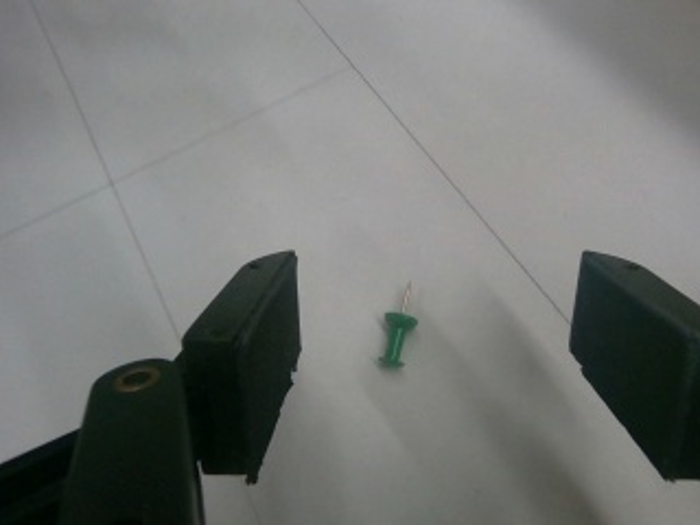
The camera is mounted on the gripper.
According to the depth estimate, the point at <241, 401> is 6.9 cm from the camera.
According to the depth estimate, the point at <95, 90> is 18.2 cm from the camera.
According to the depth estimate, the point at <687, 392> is 6.2 cm from the camera.
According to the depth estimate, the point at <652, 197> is 13.5 cm from the camera.
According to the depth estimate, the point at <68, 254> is 15.3 cm from the camera.
